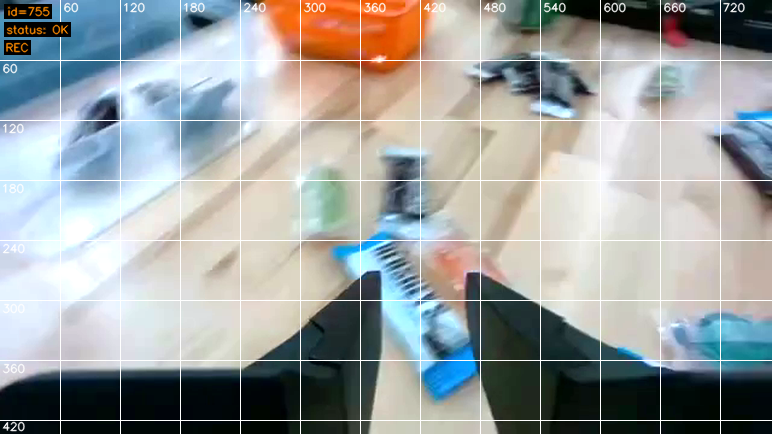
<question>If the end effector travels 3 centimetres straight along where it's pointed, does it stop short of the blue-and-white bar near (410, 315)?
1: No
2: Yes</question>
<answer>2</answer>
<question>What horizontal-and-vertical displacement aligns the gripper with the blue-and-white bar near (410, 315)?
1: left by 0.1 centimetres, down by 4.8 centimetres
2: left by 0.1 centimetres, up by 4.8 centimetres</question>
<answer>1</answer>
